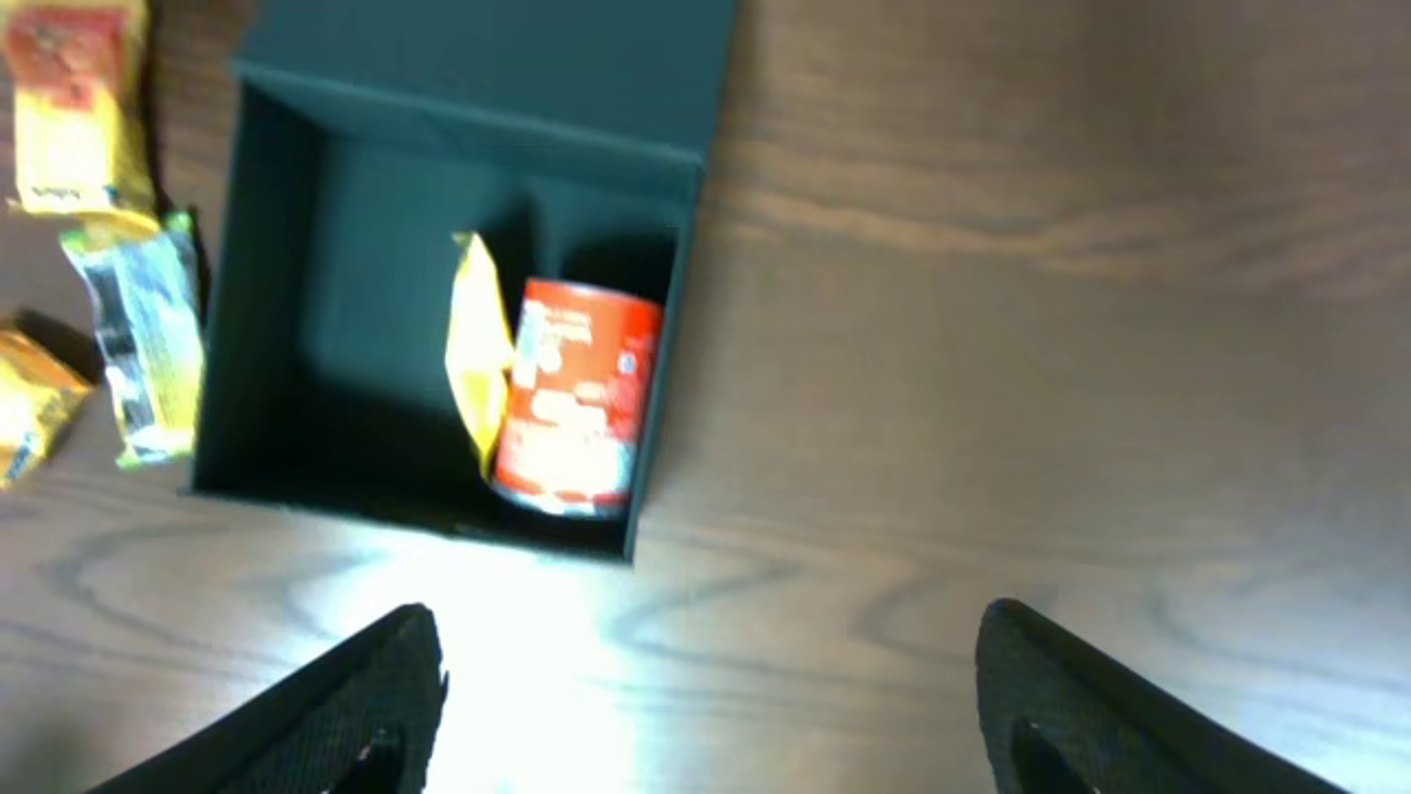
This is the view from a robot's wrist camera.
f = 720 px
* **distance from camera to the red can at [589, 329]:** 0.319 m
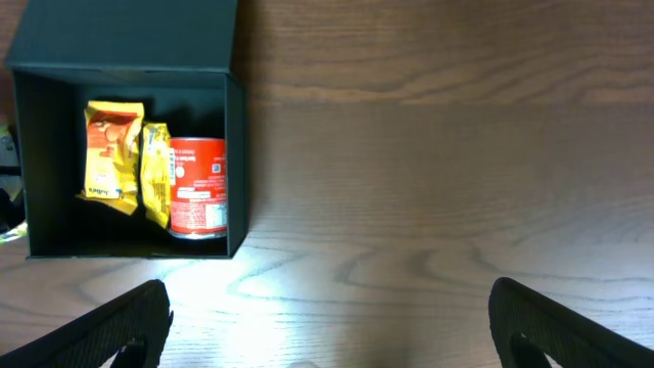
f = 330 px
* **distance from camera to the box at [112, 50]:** 0.298 m
